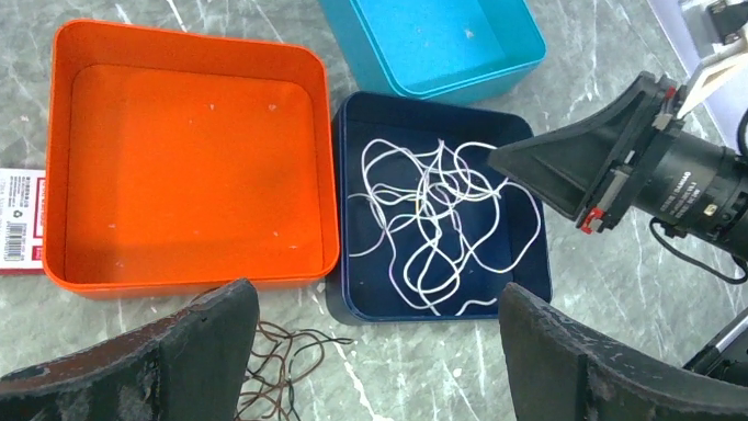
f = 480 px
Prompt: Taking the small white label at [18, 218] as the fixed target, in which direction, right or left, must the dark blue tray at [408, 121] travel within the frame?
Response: Left.

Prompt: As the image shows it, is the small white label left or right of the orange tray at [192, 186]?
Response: Left.

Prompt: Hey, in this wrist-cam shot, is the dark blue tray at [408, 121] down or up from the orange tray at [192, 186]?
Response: Up.

